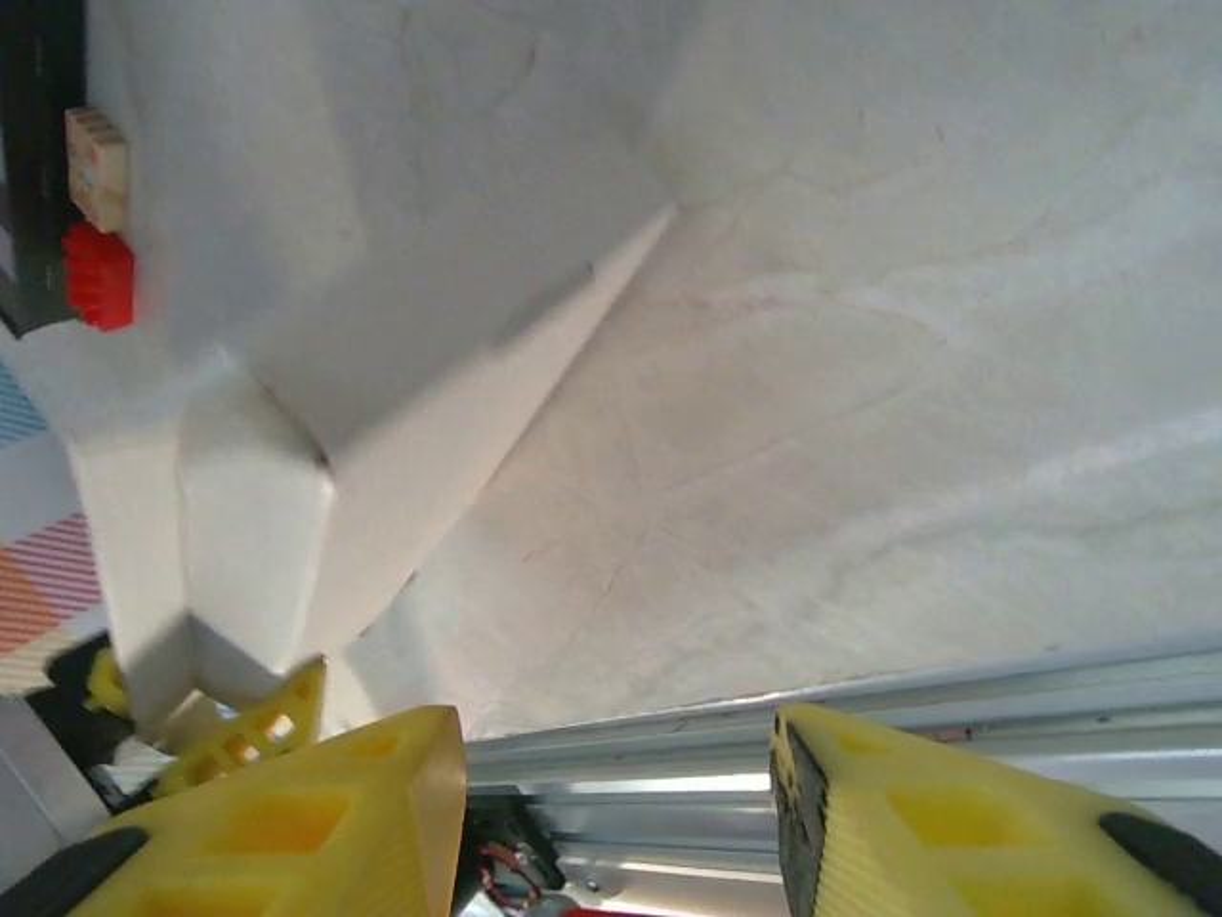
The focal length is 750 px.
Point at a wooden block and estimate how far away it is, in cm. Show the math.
Position in the image: (96, 144)
Endpoints: (94, 109), (102, 231)
Size in the image = √((102 - 94)² + (231 - 109)²) = 122 px
Physical size ≈ 6.4 cm
Distance = focal length × physical size / size in the image = 750 × 6.4 / 122 = 39.3 cm
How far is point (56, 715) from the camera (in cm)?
21.7
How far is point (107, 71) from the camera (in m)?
0.37
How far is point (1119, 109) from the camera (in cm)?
15.7
